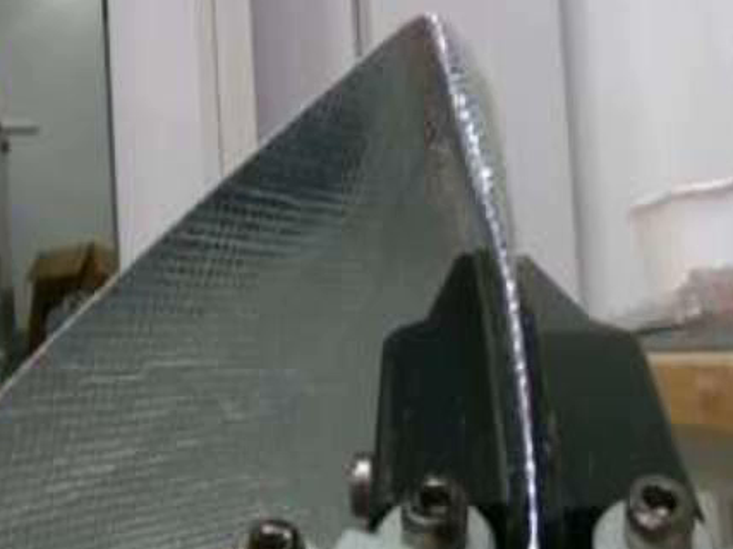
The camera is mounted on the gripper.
1. Checking: how far is the spot at pixel (145, 36) from my camera right now?
147 centimetres
2. Tell me whether the spot at pixel (524, 72) is closer to the camera than the spot at pixel (493, 287).
No
3. Calculate the distance from the spot at pixel (474, 321) to the spot at pixel (524, 72).
147 centimetres
4. Based on this photo, what's the distance between the spot at pixel (493, 287) and the spot at pixel (167, 518)?
8 centimetres
5. I want the one farther from the camera, the spot at pixel (718, 127) or the spot at pixel (167, 518).
The spot at pixel (718, 127)
6. How far from the camera would you say the spot at pixel (474, 321) is?
13 centimetres
7. Could you tell me how far apart the spot at pixel (145, 36) and the spot at pixel (732, 74) really are?
96 centimetres
